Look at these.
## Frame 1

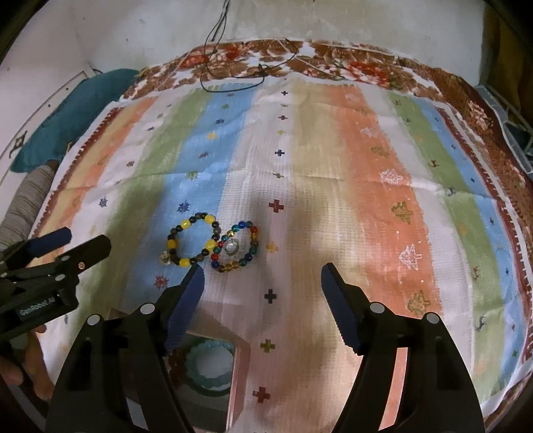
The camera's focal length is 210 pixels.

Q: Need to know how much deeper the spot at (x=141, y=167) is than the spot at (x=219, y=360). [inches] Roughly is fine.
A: 7
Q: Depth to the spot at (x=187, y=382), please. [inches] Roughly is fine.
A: 6
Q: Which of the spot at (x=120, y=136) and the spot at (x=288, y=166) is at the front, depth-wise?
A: spot at (x=288, y=166)
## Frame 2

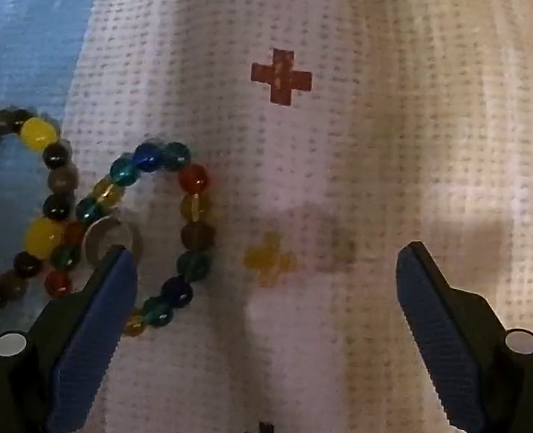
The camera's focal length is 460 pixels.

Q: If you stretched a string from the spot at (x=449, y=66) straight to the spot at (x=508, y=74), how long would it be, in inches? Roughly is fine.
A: 1
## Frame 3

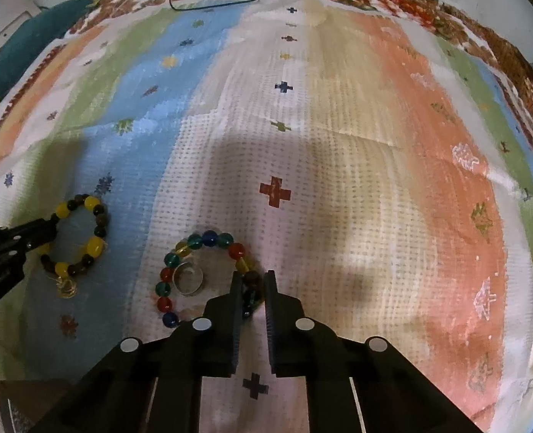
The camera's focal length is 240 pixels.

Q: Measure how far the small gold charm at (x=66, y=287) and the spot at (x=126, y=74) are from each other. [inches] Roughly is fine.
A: 10
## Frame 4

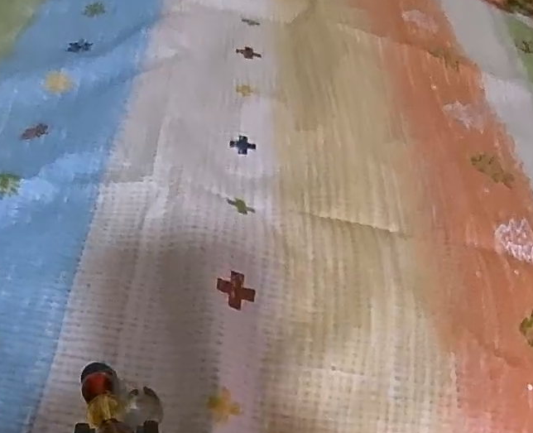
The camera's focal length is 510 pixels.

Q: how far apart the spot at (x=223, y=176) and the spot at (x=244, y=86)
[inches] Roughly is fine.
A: 4
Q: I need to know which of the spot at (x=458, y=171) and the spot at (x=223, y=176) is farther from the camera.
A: spot at (x=458, y=171)
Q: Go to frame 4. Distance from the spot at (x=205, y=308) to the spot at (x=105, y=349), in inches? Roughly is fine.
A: 2
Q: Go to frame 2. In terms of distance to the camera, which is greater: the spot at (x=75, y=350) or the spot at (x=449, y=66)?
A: spot at (x=449, y=66)
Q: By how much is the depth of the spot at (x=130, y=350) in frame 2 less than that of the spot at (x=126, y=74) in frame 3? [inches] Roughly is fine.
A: 3
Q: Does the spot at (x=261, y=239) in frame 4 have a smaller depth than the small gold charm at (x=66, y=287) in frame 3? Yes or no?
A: No.
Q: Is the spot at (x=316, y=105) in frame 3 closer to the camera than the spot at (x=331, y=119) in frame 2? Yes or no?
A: No.
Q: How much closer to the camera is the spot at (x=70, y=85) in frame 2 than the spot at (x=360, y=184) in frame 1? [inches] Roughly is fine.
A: 5
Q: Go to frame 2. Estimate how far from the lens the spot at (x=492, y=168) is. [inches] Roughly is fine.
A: 5
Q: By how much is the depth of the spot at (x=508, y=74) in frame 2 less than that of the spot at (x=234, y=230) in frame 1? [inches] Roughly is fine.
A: 5
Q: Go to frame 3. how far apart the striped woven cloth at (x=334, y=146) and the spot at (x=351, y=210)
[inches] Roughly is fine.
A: 2
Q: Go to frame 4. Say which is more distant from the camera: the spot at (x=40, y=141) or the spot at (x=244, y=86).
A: spot at (x=244, y=86)
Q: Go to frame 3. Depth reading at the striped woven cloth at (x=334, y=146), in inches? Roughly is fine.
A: 6
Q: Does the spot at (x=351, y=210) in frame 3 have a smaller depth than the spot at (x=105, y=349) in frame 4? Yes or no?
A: Yes.
